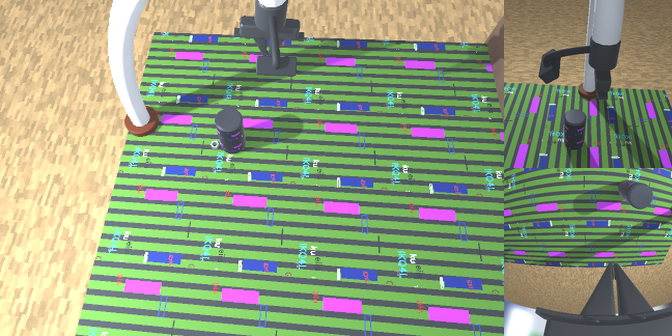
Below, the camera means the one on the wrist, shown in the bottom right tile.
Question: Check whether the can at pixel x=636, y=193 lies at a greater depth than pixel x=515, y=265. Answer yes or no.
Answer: no

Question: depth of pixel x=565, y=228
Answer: 40.5 cm

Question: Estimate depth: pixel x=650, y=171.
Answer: 24.1 cm

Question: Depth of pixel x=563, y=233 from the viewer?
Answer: 42.0 cm

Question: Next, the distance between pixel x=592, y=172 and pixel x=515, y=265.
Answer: 250.5 cm

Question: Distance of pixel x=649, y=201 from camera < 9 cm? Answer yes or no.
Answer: no

